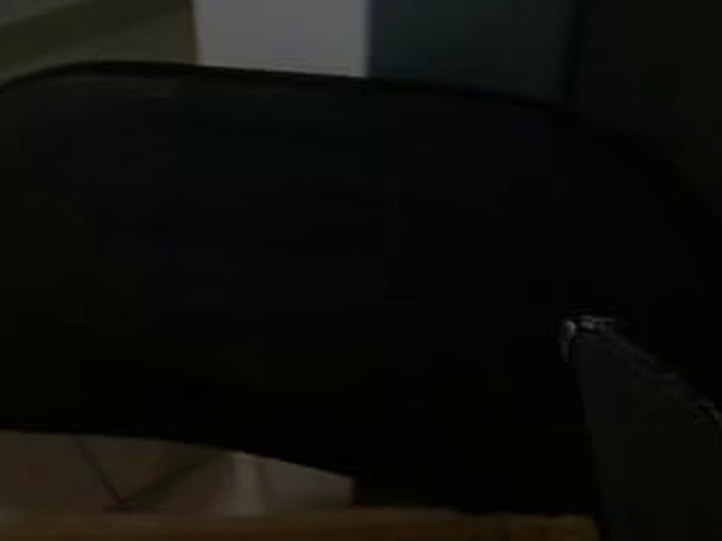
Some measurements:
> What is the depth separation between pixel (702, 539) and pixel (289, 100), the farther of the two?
Just about 341mm.
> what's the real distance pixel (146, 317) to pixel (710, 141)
Around 243mm.
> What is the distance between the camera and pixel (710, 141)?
That's 443mm.
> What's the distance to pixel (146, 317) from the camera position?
Its depth is about 448mm.
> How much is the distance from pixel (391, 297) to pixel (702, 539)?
Somewhere around 342mm.
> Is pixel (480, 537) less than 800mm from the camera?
yes
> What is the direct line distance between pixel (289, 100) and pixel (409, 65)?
I'd say 55mm.
